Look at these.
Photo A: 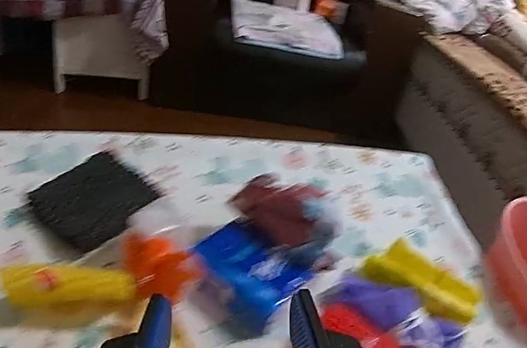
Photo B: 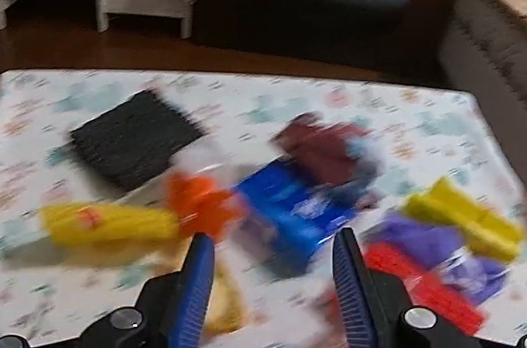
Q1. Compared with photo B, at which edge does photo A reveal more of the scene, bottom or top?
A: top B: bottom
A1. A: top

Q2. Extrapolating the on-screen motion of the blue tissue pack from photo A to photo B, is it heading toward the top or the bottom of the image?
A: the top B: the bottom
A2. A: the top

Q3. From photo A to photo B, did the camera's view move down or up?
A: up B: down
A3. B: down

